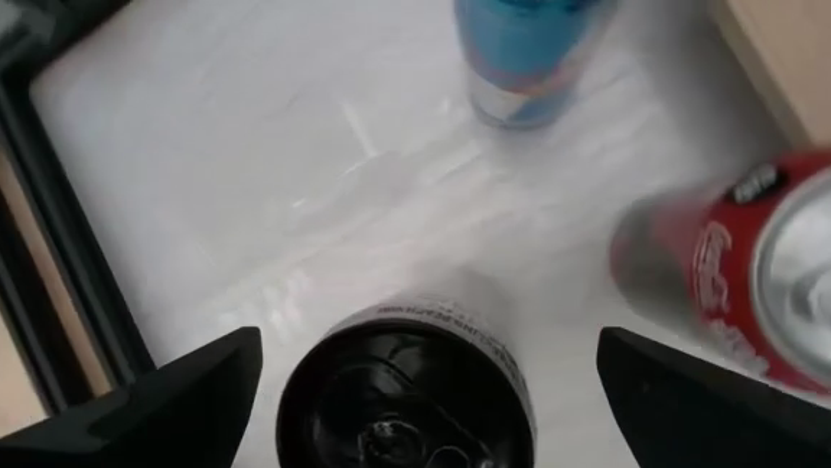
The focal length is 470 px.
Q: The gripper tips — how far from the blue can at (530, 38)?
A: About 0.089 m.
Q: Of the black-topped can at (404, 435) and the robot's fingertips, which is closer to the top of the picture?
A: The robot's fingertips.
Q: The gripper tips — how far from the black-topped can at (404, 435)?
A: About 0.021 m.
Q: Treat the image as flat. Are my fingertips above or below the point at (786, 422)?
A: Above.
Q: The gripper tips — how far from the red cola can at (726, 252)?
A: About 0.080 m.
